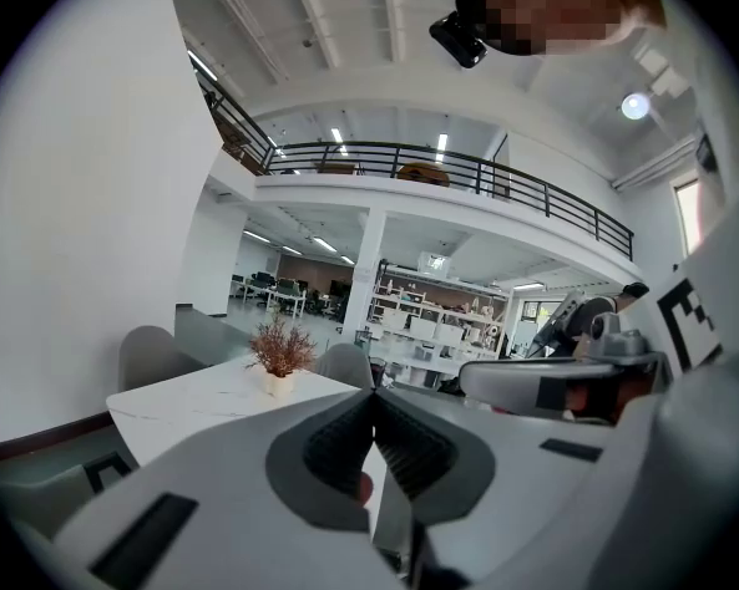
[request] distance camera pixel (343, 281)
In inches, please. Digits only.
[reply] 202.7
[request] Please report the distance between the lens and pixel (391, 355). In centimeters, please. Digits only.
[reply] 271.4
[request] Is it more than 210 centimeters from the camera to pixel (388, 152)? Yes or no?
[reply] Yes
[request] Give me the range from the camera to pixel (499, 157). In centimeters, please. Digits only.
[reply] 270.1
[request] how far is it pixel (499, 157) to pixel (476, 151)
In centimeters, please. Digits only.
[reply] 64.5
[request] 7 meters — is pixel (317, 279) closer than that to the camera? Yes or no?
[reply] Yes
